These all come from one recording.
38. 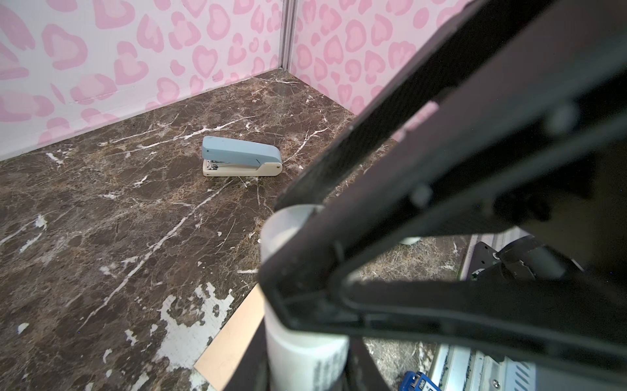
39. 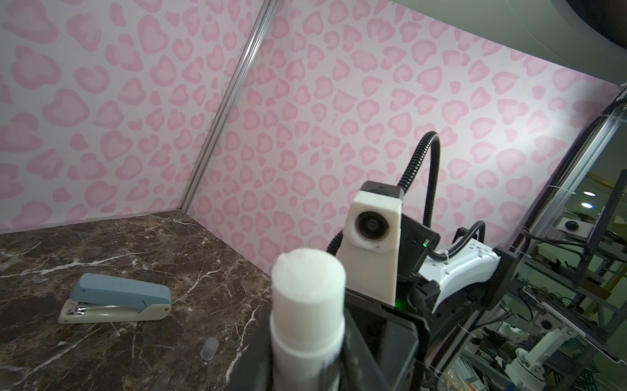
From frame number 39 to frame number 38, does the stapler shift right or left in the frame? Right.
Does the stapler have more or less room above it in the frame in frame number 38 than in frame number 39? Less.
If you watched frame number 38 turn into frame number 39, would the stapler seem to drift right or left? Left.
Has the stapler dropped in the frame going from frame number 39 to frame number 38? No.
